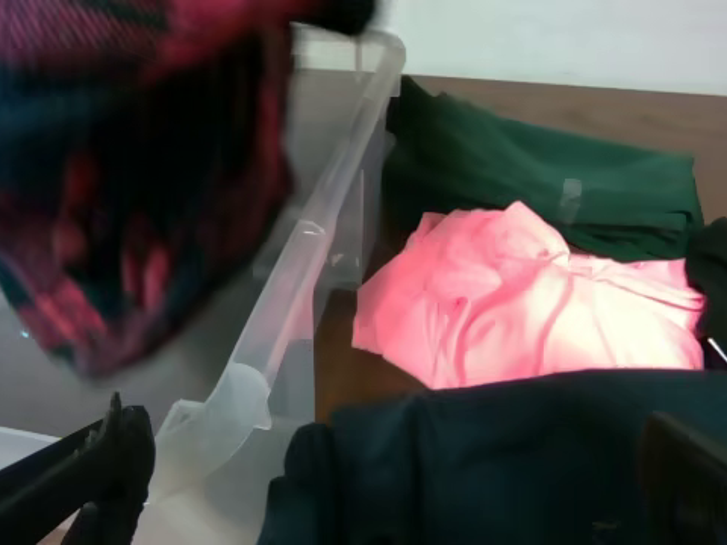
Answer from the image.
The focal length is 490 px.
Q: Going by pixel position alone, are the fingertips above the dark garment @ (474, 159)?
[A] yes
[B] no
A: B
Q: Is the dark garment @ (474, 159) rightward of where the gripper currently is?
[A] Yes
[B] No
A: A
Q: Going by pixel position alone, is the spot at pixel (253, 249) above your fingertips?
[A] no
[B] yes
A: B
